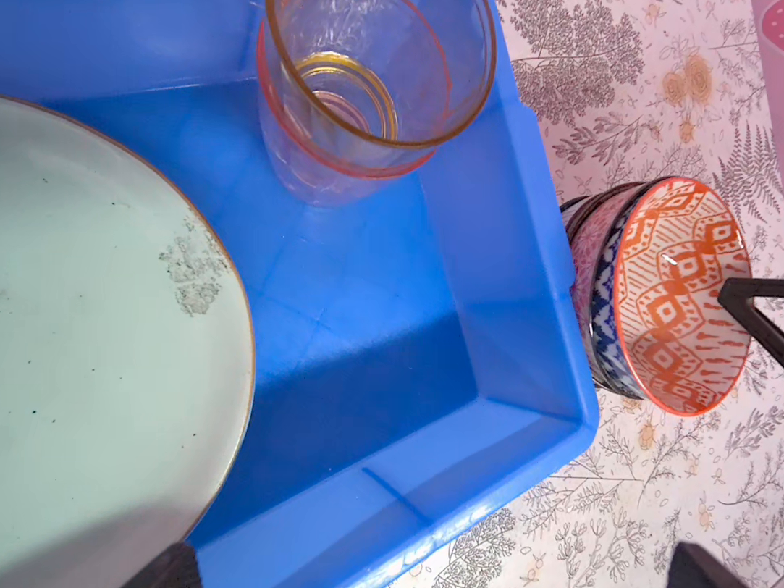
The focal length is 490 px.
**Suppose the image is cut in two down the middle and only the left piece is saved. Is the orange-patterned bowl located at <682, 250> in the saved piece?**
no

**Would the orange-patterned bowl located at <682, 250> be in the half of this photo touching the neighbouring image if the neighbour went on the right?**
yes

